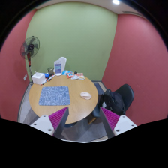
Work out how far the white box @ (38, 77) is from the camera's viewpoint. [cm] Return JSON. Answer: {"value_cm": 61.0}
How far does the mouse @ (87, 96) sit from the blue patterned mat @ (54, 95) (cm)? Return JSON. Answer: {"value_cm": 32.2}
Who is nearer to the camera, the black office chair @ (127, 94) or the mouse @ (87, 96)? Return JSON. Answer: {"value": "mouse"}
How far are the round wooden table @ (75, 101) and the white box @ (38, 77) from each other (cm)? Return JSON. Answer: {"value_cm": 49.4}
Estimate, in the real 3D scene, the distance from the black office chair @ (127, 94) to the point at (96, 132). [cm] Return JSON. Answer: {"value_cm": 85.4}
